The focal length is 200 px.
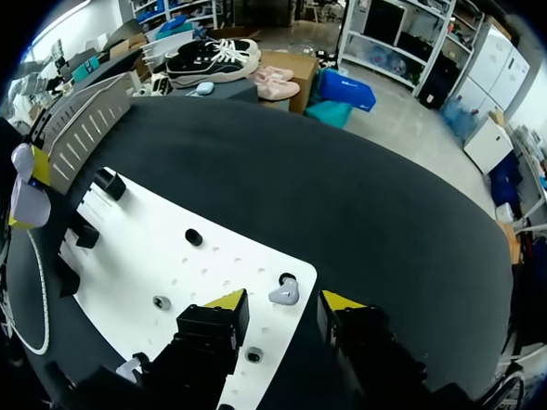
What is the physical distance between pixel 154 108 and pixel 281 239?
31.7 cm

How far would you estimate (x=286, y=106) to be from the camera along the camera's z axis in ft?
2.525

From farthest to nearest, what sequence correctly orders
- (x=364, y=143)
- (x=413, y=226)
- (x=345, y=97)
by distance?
(x=345, y=97), (x=364, y=143), (x=413, y=226)

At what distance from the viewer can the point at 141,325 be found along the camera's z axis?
0.113 meters

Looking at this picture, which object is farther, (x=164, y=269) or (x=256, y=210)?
(x=256, y=210)

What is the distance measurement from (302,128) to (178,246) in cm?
19.0

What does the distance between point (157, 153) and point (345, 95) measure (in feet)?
3.588

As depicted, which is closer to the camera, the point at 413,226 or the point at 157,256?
the point at 157,256

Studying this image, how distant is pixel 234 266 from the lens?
142 mm

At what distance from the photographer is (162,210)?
0.538ft

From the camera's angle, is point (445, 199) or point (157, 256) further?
point (445, 199)

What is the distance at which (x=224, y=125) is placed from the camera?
0.755 feet

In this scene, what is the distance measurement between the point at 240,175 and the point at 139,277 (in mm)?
136

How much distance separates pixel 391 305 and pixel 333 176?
137 mm

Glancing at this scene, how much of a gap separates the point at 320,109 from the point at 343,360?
1092 mm

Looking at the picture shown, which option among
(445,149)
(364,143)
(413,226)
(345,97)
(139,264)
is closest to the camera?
(139,264)

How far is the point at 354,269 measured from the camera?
0.148m

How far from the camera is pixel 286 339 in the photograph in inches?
4.55

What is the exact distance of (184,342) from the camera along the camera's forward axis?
0.200ft

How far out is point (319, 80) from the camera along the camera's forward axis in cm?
99.0

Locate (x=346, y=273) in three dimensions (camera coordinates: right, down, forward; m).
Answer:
(0.060, 0.056, 0.146)

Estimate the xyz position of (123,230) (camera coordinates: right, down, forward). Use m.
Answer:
(-0.152, 0.022, 0.153)

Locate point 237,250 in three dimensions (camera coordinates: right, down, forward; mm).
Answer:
(-28, 35, 147)
